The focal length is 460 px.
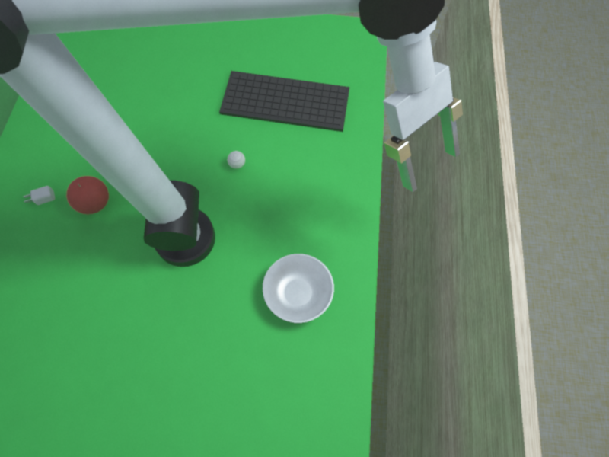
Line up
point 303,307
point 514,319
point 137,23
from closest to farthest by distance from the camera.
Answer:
point 137,23
point 514,319
point 303,307

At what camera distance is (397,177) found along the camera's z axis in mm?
1732

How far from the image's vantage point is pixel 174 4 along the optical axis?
0.45 meters

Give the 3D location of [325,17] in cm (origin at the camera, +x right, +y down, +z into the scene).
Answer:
(5.7, -57.5, 124.6)

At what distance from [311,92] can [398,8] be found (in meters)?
0.62

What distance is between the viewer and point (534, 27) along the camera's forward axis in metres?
2.16

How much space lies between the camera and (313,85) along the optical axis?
1129 mm

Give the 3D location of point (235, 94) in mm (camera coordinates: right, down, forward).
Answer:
(-168, -327, 1114)

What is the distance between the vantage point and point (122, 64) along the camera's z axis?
1.17m

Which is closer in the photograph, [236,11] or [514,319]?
[236,11]

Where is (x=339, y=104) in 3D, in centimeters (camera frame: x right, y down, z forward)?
(8.4, -29.9, 110.7)

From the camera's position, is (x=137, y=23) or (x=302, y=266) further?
(x=302, y=266)

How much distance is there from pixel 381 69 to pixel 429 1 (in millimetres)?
690

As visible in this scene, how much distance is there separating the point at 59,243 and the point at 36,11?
0.66m

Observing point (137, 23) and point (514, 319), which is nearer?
point (137, 23)

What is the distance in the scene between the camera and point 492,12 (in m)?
0.87

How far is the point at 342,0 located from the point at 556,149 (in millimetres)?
1711

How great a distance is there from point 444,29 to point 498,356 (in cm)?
90.7

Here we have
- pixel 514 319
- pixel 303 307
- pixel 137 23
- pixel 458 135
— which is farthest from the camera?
pixel 458 135

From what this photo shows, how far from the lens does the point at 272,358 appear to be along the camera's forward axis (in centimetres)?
88.1

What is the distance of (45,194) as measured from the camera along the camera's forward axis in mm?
984

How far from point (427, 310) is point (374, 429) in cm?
56.3

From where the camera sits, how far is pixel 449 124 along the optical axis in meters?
0.71
